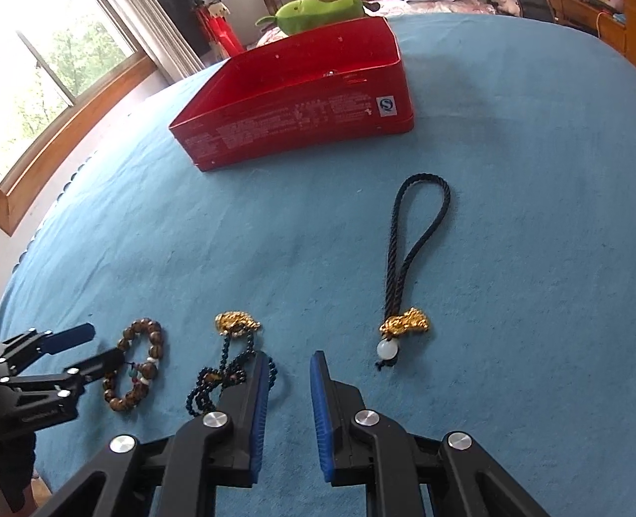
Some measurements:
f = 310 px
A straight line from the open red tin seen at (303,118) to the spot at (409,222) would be 14.0 cm long.
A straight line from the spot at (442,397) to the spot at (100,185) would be 62.1 cm long.
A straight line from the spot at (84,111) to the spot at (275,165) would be 169.7 cm long.
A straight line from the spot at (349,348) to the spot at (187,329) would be 12.2 cm long.
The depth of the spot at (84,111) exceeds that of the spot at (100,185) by 72.0 cm.
